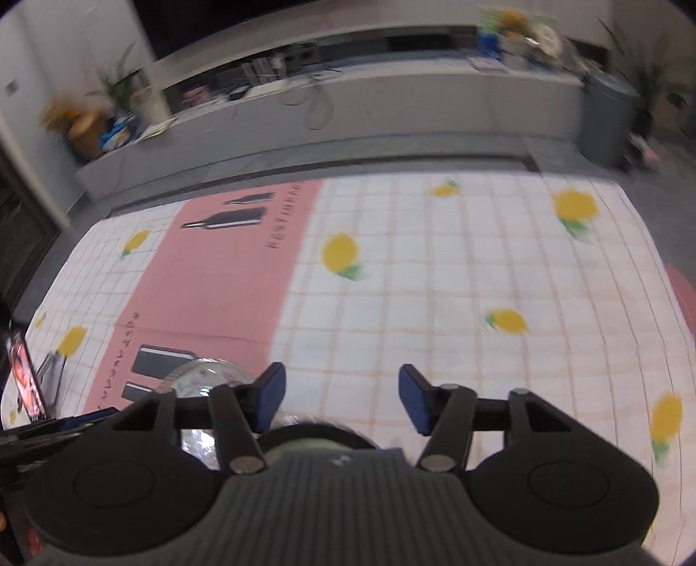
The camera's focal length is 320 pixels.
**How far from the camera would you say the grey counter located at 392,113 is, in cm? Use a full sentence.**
From where the picture was taken, the grey counter located at 392,113 is about 131.4 cm away.

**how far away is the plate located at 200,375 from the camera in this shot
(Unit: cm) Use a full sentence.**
The plate located at 200,375 has a depth from the camera of 33.3 cm.

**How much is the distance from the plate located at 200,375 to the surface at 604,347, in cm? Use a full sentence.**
The 3D distance between the plate located at 200,375 and the surface at 604,347 comes to 45.0 cm.

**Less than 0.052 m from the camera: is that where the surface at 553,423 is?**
No

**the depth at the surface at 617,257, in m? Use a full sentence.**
The camera is separated from the surface at 617,257 by 0.325 m.

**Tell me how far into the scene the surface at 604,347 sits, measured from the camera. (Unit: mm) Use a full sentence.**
The surface at 604,347 is at a depth of 267 mm.

